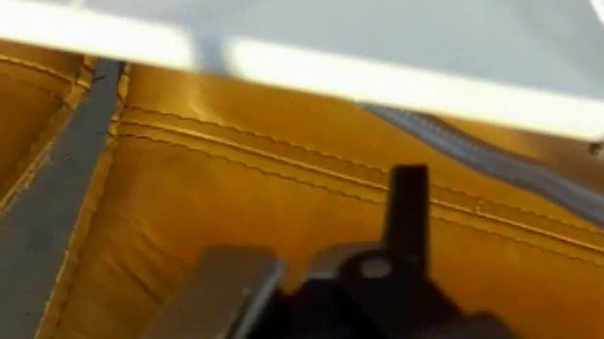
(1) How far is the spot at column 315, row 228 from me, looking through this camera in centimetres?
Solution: I'd estimate 28.9 cm.
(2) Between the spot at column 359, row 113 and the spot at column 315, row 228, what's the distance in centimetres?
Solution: roughly 4.4 cm
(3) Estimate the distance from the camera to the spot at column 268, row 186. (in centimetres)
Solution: About 29.4 cm.
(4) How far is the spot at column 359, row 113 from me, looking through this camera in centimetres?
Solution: Estimated at 30.1 cm.
